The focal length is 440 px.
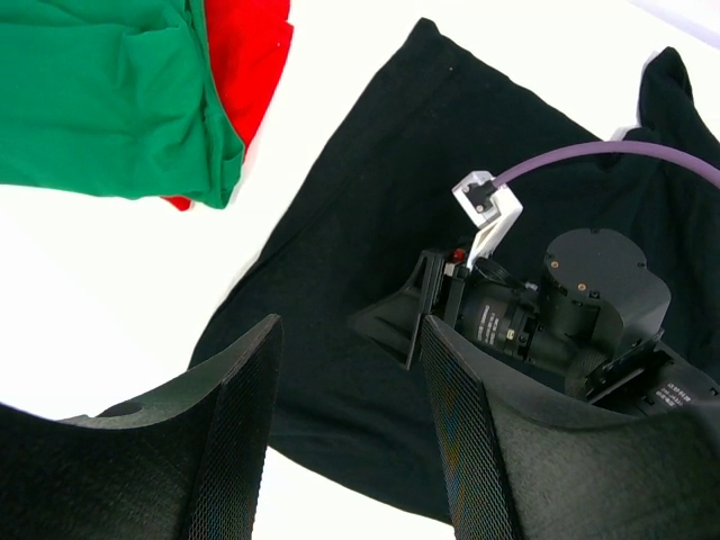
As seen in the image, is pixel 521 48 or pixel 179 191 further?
pixel 521 48

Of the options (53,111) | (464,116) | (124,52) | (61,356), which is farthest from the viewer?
(464,116)

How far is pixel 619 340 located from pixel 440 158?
268 mm

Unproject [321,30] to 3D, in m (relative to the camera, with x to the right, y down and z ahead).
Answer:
(-0.040, -0.240, 0.436)

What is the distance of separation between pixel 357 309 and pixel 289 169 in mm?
156

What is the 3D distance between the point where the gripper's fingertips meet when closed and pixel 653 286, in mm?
194

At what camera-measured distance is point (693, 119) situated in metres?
0.489

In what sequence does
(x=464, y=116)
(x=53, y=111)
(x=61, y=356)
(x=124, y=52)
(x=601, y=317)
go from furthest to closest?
(x=464, y=116), (x=61, y=356), (x=53, y=111), (x=124, y=52), (x=601, y=317)

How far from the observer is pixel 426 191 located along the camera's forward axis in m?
0.462

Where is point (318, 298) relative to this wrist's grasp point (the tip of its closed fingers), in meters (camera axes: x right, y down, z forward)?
(-0.039, 0.008, 0.299)

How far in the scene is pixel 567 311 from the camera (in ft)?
0.888

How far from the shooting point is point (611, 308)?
245 millimetres

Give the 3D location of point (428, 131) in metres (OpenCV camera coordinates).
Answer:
(0.069, -0.147, 0.458)

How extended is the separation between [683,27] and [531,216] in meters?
0.292

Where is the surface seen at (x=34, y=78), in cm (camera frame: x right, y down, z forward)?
(-25.7, -15.3, 34.4)

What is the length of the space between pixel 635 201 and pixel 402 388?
335mm

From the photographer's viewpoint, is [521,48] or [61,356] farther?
[521,48]

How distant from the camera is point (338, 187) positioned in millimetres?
445

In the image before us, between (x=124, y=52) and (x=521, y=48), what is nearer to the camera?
(x=124, y=52)

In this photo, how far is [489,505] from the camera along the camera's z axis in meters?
0.080

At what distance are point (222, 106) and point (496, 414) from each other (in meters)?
0.383

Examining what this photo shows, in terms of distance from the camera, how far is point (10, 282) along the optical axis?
0.394m

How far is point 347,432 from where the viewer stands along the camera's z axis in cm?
44.8

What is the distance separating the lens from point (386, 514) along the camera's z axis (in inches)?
18.38

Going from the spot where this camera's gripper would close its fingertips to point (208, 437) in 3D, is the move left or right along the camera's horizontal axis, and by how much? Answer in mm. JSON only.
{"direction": "left", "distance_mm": 23}

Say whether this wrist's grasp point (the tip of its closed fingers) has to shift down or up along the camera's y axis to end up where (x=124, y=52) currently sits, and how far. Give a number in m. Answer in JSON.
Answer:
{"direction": "up", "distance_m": 0.183}

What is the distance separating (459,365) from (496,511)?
0.033 meters
